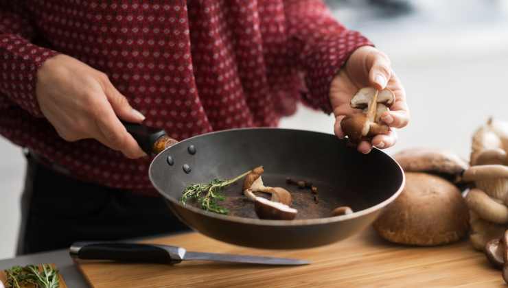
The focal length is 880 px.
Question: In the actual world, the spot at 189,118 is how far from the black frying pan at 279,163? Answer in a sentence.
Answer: Taking depth into account, the spot at 189,118 and the black frying pan at 279,163 are 10.8 centimetres apart.

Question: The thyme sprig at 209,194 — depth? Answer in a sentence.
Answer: The distance from the camera to the thyme sprig at 209,194 is 80.0 centimetres.

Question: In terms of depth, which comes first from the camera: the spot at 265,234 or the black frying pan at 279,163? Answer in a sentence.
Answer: Checking the spot at 265,234 against the black frying pan at 279,163, the one with less depth is the spot at 265,234.

